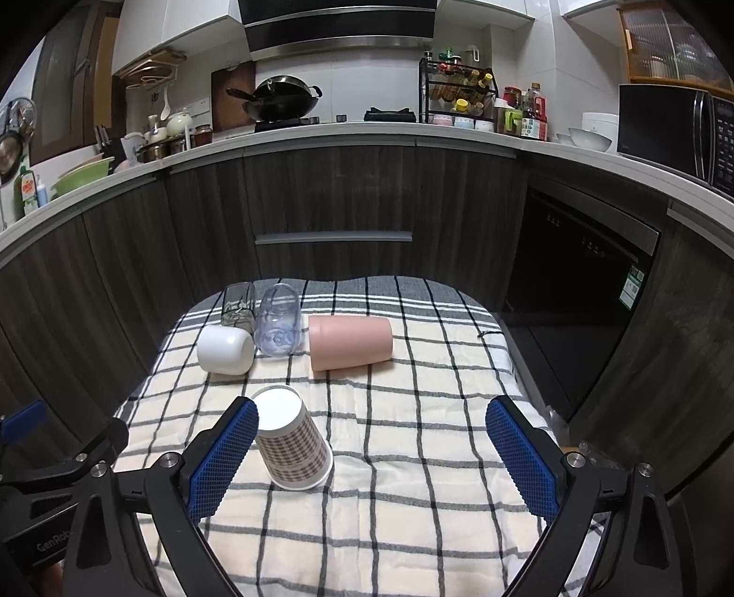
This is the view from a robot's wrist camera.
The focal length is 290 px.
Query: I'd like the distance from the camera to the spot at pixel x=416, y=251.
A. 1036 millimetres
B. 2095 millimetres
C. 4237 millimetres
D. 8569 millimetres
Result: A. 1036 millimetres
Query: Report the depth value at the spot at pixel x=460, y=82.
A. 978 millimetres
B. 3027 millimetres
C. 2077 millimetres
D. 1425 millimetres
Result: A. 978 millimetres
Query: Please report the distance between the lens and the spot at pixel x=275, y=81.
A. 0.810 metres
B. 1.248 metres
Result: A. 0.810 metres
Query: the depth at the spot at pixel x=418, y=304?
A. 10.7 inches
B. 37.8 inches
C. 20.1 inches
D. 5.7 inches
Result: C. 20.1 inches
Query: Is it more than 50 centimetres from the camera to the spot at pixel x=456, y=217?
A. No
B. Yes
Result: B. Yes
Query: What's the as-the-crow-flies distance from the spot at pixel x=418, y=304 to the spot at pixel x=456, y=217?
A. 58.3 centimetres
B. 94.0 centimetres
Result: A. 58.3 centimetres
